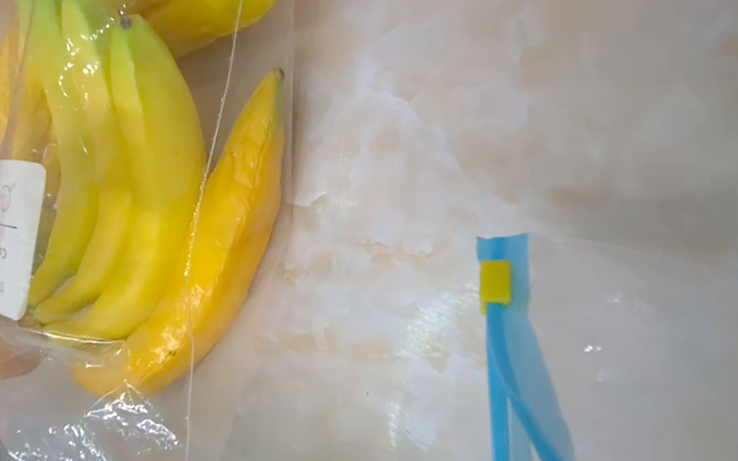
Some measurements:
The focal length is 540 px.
closer to camera: the bananas @ (142, 174) or point (349, 270)?
The bananas @ (142, 174)
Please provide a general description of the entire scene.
Several yellow and greenish-yellow fruits shaped like bananas are in clear plastic packaging on the left side. A transparent bag with a coloured zip closure lies at the lower right. Both rest on a pale surface with a mottled, marble-like pattern.
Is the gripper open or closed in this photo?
It cannot be determined; no gripper is visible.
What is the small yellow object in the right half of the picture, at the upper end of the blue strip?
It appears to be the slider of a zip closure on a clear plastic bag.
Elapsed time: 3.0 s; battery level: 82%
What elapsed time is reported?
The reported elapsed time is 3.0 s.
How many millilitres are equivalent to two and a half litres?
2,500 millilitres
